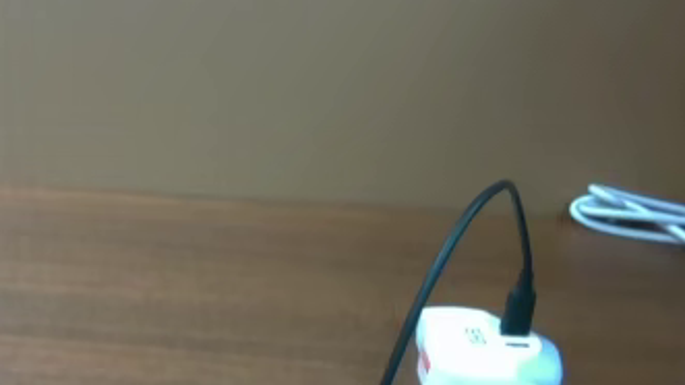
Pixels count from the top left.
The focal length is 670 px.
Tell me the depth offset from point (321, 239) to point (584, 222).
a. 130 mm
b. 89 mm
b.
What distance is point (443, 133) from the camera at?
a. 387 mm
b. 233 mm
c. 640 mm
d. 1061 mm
c.
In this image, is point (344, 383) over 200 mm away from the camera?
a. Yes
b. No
a.
